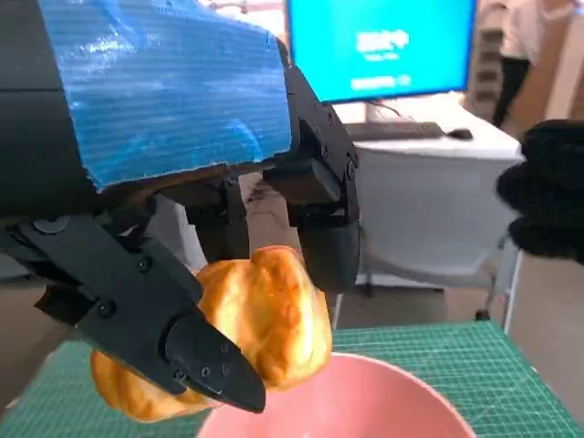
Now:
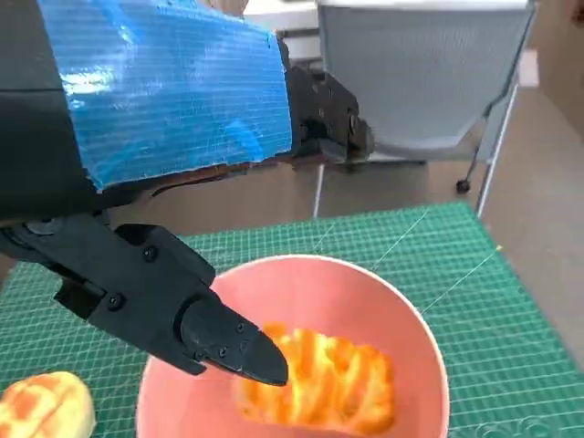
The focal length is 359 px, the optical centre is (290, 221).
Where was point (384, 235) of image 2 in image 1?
[417, 348]
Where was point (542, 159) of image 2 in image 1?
[560, 295]
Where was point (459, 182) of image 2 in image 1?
[478, 313]
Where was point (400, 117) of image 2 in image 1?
[418, 244]
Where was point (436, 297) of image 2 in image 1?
[476, 415]
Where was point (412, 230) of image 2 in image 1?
[445, 345]
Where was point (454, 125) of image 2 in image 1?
[471, 254]
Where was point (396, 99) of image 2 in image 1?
[415, 228]
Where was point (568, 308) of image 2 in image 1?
out of view
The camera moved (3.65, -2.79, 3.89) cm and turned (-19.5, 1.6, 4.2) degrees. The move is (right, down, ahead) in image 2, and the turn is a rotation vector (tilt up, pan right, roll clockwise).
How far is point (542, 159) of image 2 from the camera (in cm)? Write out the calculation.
In image 1: (560, 295)
Lens distortion: small
Without the rotation = (560, 295) rotated by (19.5, -1.6, -4.2) degrees = (544, 152)
Disparity in y = 152 − 159 = -7 px, too small to triangulate
Depth by eye ≈ 158.9 cm
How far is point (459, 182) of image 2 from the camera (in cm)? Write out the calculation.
In image 1: (478, 313)
Lens distortion: small
Without the rotation = (478, 313) rotated by (19.5, -1.6, -4.2) degrees = (463, 175)
Disparity in y = 175 − 182 = -7 px, too small to triangulate
Depth by eye ≈ 138.4 cm
